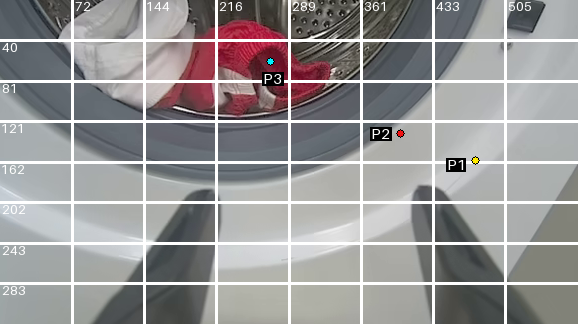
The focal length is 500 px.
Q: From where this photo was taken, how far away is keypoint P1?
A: 0.375 m or so.
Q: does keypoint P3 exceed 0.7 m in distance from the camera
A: no
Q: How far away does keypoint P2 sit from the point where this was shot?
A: Close to 0.373 m.
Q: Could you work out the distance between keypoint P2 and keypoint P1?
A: That's roughly 0.062 m.
